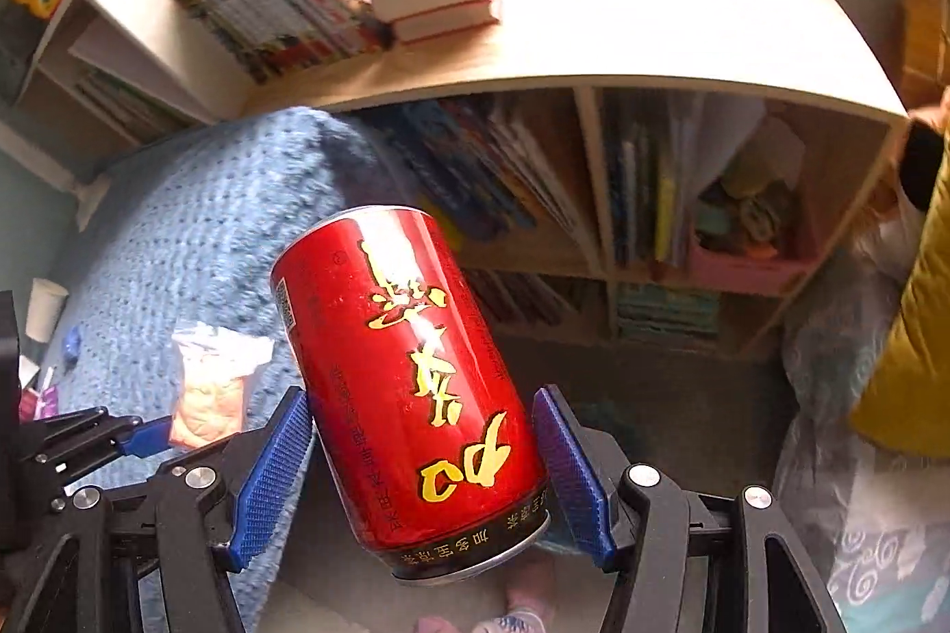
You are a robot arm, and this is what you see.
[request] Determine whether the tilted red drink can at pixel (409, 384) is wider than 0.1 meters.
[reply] No.
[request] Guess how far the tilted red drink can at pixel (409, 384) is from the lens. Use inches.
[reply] 4.0 inches.
